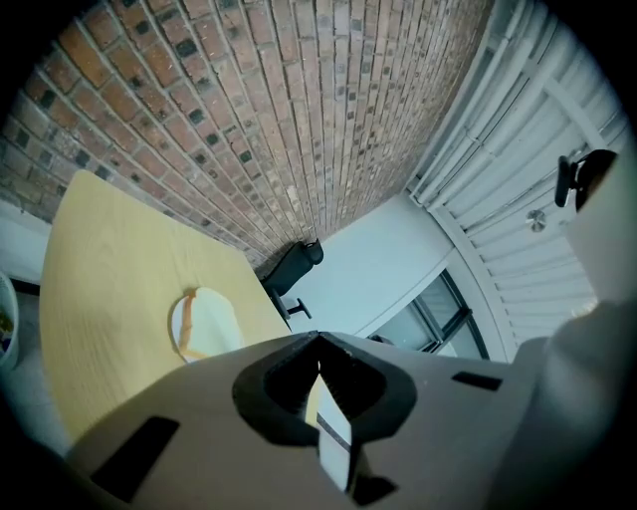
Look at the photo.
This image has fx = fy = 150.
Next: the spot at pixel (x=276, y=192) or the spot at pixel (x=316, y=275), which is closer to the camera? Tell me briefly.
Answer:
The spot at pixel (x=276, y=192) is in front.
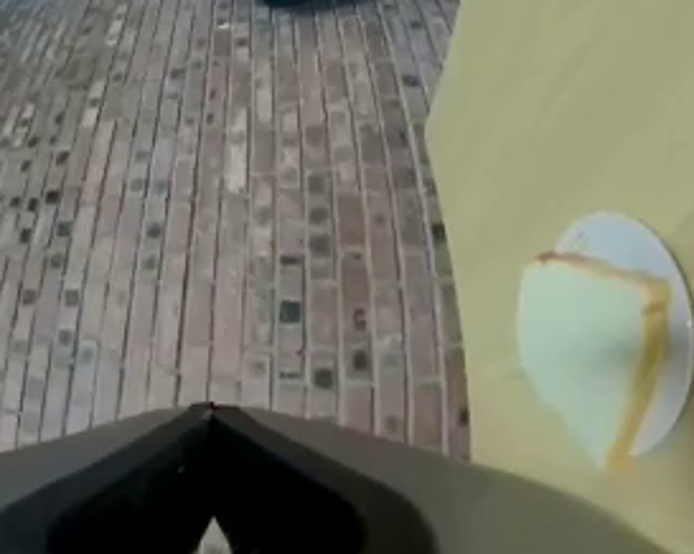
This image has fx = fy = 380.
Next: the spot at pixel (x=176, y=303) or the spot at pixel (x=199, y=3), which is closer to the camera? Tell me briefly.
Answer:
The spot at pixel (x=176, y=303) is in front.
